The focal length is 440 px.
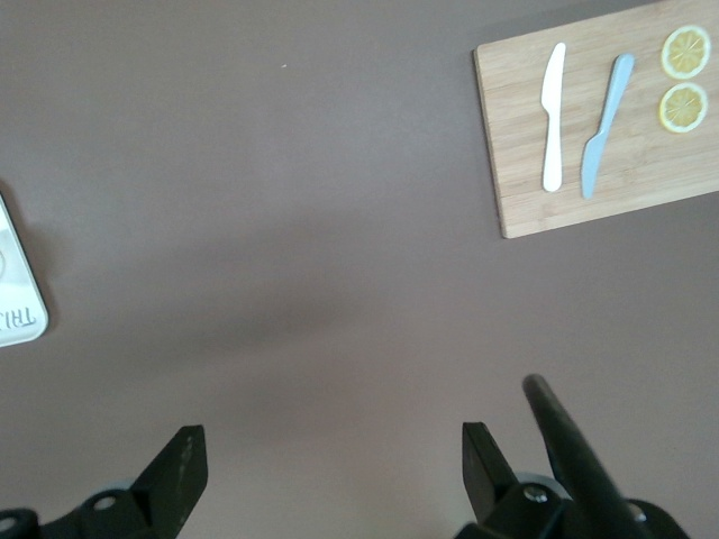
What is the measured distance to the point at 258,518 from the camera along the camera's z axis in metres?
0.663

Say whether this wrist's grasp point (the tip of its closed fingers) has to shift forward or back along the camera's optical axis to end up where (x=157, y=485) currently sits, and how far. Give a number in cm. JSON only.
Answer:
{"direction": "back", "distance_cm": 5.0}

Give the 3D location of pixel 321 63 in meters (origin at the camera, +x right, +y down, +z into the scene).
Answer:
(-0.049, -0.251, 0.522)

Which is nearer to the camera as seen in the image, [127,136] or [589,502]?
[589,502]

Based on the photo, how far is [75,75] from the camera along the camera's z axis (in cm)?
51.6

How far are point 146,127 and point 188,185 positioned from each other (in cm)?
8.4

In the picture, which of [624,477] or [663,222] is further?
[624,477]

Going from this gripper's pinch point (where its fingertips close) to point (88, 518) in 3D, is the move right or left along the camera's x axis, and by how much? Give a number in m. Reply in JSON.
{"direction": "left", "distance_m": 0.052}

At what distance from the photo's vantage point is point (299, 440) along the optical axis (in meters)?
0.636

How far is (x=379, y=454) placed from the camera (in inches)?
25.40

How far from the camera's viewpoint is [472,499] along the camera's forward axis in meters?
0.137

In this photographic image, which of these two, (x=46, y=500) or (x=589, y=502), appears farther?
(x=46, y=500)

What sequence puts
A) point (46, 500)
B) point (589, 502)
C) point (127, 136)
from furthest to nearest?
point (46, 500), point (127, 136), point (589, 502)

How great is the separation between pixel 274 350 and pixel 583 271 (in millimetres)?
439

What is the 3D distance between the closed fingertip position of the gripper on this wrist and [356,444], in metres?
0.515

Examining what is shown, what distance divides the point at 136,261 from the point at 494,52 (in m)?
0.522

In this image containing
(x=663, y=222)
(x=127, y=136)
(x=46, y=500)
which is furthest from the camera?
(x=46, y=500)

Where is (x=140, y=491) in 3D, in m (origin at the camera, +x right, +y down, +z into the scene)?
(-0.058, 0.058, 0.114)

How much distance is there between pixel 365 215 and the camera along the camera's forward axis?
0.565 m

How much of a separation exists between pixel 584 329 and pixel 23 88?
31.00 inches

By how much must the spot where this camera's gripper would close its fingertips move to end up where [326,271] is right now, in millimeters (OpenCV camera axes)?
(-37, -60, 416)

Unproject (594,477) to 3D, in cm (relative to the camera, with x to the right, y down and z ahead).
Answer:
(5.7, 5.1, 10.5)

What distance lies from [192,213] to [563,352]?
21.37 inches

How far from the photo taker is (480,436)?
0.135 meters

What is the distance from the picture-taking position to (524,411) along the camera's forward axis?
0.637 metres

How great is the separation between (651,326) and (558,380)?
15.0 centimetres

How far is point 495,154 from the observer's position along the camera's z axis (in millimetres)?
545
